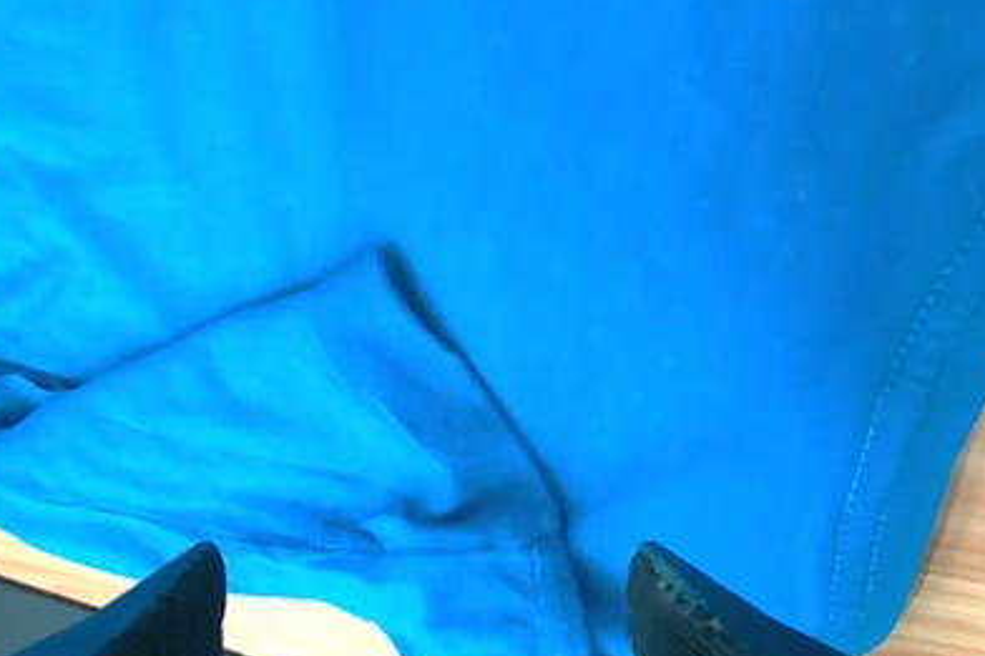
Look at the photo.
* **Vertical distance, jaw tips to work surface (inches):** 3.1
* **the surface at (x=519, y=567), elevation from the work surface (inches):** 0.7
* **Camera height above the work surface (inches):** 6.9
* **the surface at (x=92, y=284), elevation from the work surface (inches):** 0.0
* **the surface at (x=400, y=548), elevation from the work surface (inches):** 0.8
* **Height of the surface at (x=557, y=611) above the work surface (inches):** 0.8
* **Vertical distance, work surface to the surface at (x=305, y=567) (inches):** 1.0
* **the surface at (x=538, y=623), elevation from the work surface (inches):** 0.8
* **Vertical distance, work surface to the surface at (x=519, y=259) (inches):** 0.0
